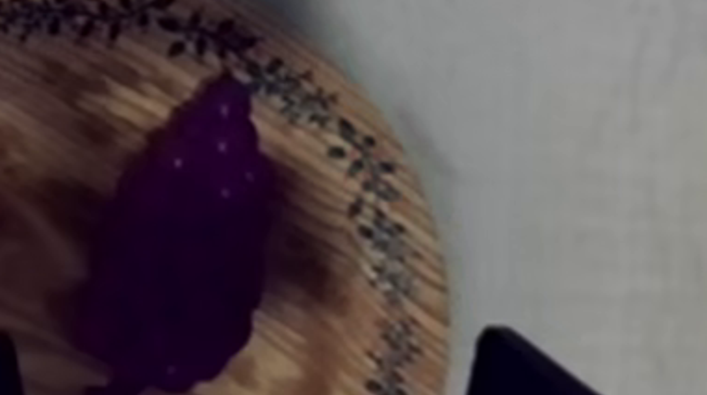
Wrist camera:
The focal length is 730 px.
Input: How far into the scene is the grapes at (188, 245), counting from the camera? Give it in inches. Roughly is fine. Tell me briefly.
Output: 9 inches from the camera.
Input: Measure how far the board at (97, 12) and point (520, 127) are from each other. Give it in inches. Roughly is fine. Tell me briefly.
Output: Approximately 7 inches.
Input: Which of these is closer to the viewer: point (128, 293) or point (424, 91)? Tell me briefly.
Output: That's point (128, 293).
